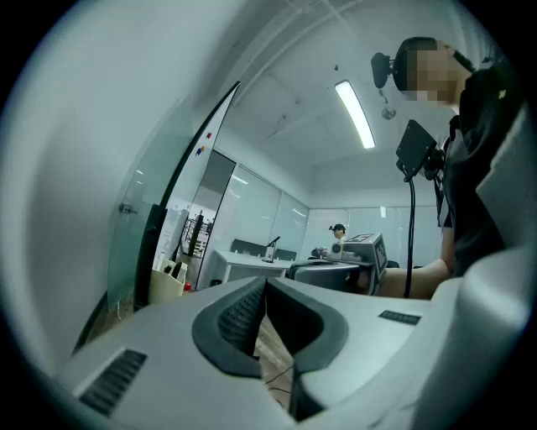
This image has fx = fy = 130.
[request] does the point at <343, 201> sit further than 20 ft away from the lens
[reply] no
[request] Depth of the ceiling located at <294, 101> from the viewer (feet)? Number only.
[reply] 6
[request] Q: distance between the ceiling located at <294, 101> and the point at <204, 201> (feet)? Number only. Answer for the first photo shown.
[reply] 11
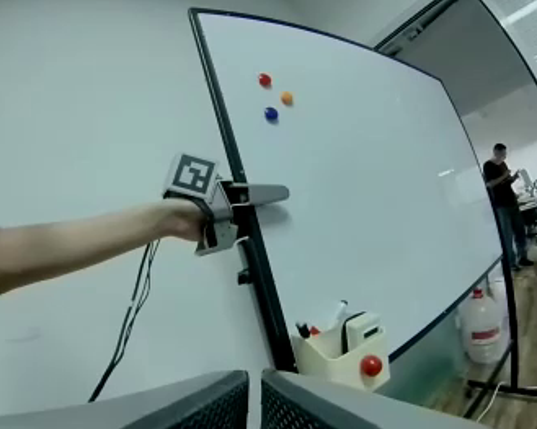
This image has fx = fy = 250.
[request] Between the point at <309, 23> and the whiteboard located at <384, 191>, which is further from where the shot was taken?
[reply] point at <309, 23>
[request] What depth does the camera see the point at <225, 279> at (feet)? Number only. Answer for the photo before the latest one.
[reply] 5
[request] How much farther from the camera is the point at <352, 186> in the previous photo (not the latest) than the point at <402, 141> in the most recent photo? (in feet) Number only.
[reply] 7
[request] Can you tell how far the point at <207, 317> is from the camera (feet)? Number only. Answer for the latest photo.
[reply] 3
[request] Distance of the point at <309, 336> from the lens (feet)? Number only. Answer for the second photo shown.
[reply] 1
